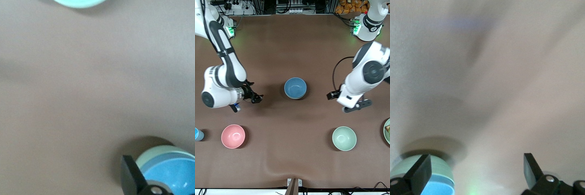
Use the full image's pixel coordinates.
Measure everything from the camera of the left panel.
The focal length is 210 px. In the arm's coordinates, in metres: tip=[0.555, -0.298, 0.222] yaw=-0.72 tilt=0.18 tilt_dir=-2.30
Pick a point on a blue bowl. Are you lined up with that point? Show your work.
Blue bowl: pixel (178, 180)
Where the gripper would land: (66, 87)
Gap right in the image ≈ 0.216 m
Gap up in the image ≈ -0.188 m
Image right, in the arm's axes = (cos(yaw), sin(yaw)) = (cos(-0.72), sin(-0.72)) = (0.752, -0.659)
Image up, in the arm's axes = (-sin(yaw), cos(yaw)) = (0.659, 0.752)
Move = gap right * image right + gap up * image up = 0.216 * (0.752, -0.659) + (-0.188) * (0.659, 0.752) = (0.039, -0.284) m
Target = tip + move = (0.555, -0.298) + (0.039, -0.284) = (0.594, -0.582) m
Length of the move = sqrt(0.039^2 + (-0.284)^2) = 0.287 m
Lined up (within 0.02 m)? 0.287 >= 0.02, so no
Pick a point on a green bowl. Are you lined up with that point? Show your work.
Green bowl: pixel (155, 154)
Where the gripper would land: (66, 87)
Gap right in the image ≈ 0.153 m
Gap up in the image ≈ -0.113 m
Image right, in the arm's axes = (cos(yaw), sin(yaw)) = (cos(-0.72), sin(-0.72)) = (0.752, -0.659)
Image up, in the arm's axes = (-sin(yaw), cos(yaw)) = (0.659, 0.752)
Move = gap right * image right + gap up * image up = 0.153 * (0.752, -0.659) + (-0.113) * (0.659, 0.752) = (0.041, -0.186) m
Target = tip + move = (0.555, -0.298) + (0.041, -0.186) = (0.596, -0.484) m
Length of the move = sqrt(0.041^2 + (-0.186)^2) = 0.190 m
Lined up (within 0.02 m)? 0.190 >= 0.02, so no
